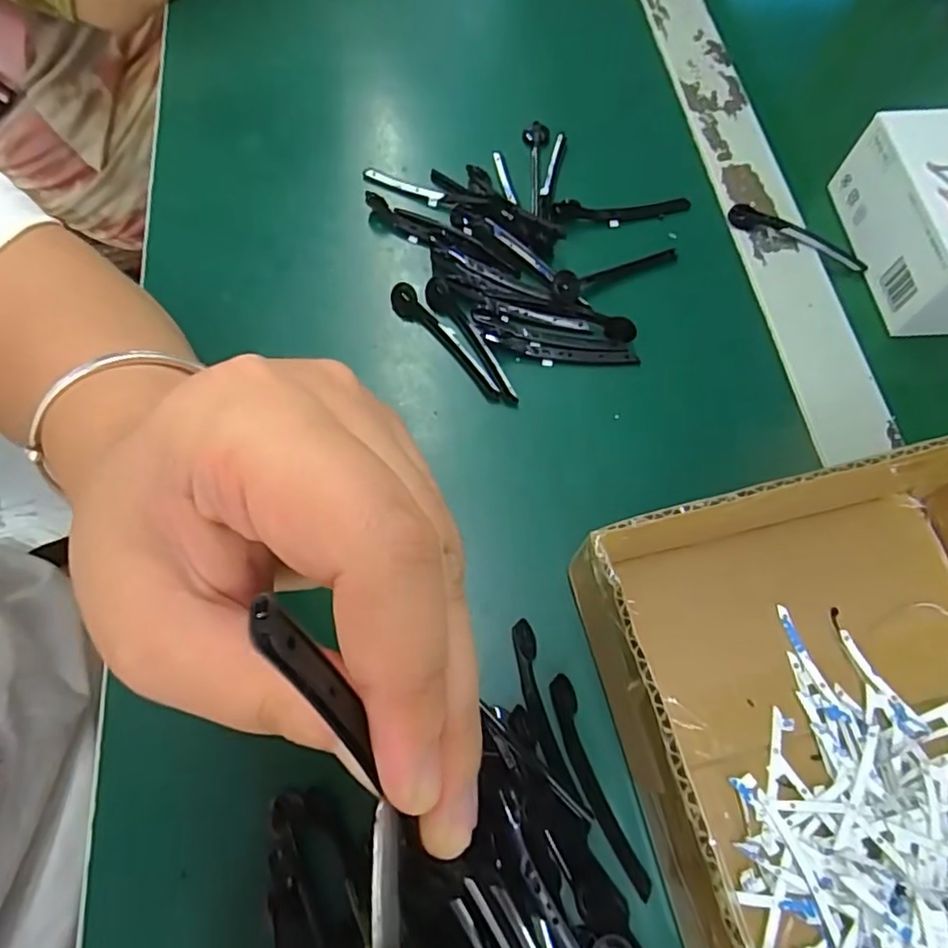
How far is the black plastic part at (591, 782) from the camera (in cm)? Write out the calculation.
Edge pixels: (552, 679), (643, 901)
Real span ~ 8.5 cm
Span in the image = sqrt((643 - 552)**2 + (901 - 679)**2) = 240 px
Focal length ~ 610 px
Depth = focal length * real span / span in the image = 610 * 8.5 / 240 = 21.6 cm
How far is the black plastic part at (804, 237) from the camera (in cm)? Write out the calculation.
Edge pixels: (728, 211), (867, 268)
Real span ~ 7.7 cm
Span in the image = sqrt((867 - 728)**2 + (268 - 211)**2) = 150 px
Depth = focal length * real span / span in the image = 610 * 7.7 / 150 = 31.3 cm
